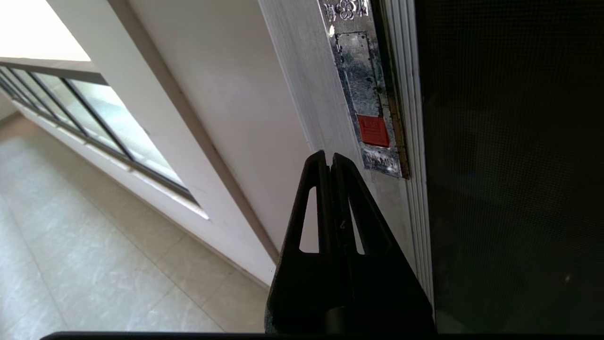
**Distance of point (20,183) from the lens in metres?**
3.05

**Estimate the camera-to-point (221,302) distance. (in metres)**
1.75

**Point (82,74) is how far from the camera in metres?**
1.25

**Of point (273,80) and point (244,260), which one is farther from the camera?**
point (244,260)

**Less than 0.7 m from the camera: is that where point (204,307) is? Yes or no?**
No.

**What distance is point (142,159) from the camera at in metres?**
1.82

